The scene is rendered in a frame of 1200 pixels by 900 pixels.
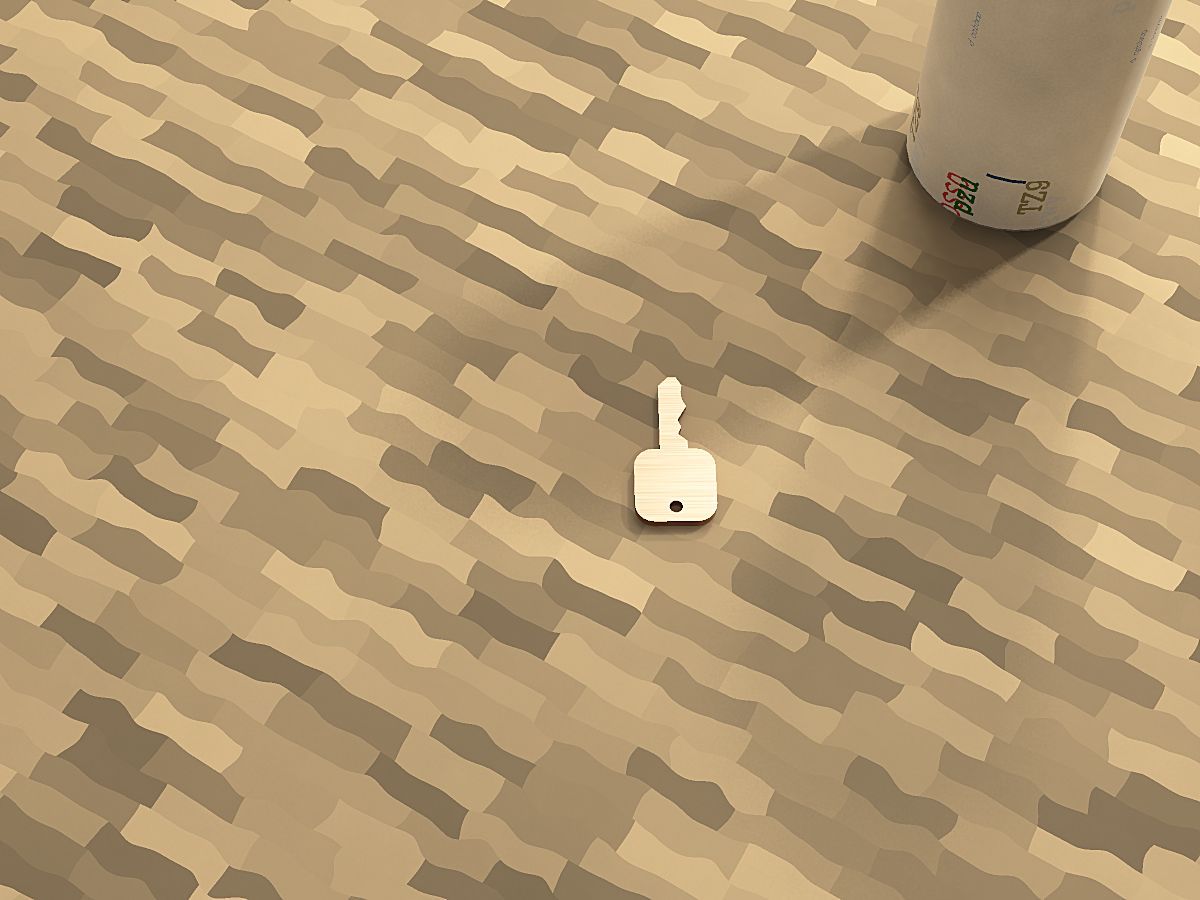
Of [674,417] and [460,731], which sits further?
[674,417]

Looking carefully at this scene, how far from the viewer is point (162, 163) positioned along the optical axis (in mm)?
628

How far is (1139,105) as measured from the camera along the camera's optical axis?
63.9 centimetres

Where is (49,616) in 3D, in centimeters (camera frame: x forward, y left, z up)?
(54.8, 16.0, -4.8)

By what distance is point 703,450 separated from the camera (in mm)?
571

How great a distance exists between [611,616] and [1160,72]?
27.7 cm

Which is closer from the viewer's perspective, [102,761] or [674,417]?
[102,761]

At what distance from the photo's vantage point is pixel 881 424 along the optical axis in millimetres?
579

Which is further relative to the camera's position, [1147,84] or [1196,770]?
[1147,84]

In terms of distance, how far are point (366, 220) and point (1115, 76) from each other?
0.238 metres

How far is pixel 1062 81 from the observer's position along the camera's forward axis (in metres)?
0.544

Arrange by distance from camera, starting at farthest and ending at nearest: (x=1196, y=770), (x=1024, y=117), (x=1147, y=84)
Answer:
(x=1147, y=84), (x=1024, y=117), (x=1196, y=770)

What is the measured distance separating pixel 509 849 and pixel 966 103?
259 mm

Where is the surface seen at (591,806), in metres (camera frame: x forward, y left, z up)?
(0.521, 0.002, -0.098)

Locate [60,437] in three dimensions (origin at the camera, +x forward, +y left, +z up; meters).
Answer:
(0.577, 0.165, 0.004)

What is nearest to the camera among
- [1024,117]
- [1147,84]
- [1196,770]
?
[1196,770]

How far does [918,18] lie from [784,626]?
9.34 inches

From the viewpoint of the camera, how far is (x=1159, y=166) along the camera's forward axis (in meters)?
0.627

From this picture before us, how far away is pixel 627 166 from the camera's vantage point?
0.627 metres

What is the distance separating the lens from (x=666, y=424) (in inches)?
22.68

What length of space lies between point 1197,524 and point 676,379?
162 mm

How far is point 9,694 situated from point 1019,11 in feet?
1.127

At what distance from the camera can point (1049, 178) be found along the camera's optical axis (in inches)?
23.03
